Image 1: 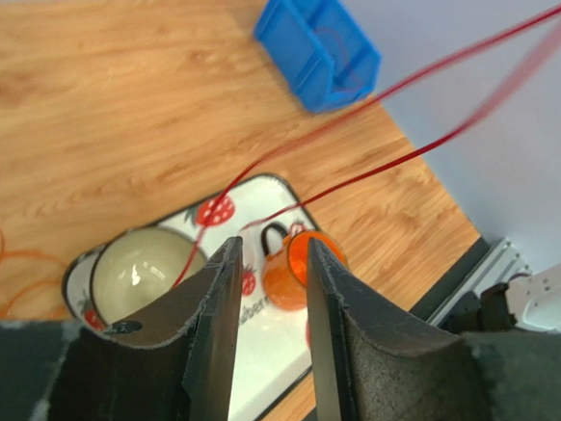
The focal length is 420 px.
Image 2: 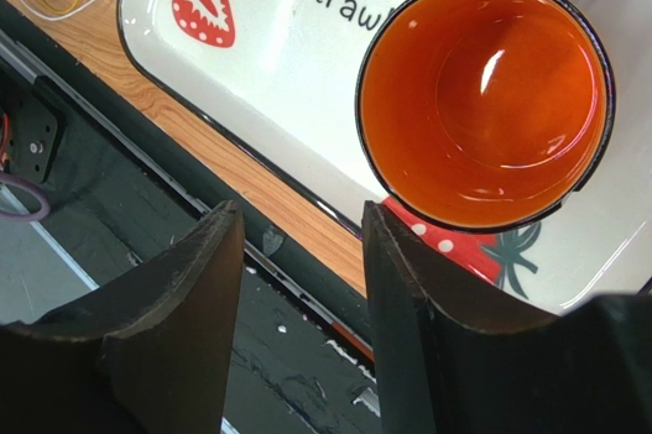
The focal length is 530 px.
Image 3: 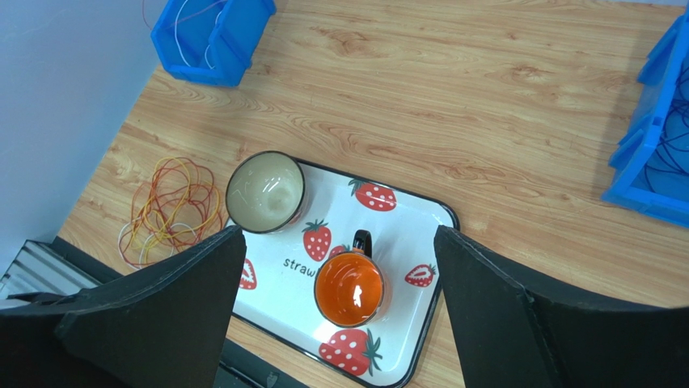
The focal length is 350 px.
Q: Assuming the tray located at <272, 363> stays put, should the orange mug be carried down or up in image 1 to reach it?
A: Down.
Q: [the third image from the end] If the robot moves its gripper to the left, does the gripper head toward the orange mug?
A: No.
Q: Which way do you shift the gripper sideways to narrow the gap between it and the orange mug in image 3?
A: Right.
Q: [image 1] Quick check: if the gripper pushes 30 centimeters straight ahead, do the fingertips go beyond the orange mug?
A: Yes.
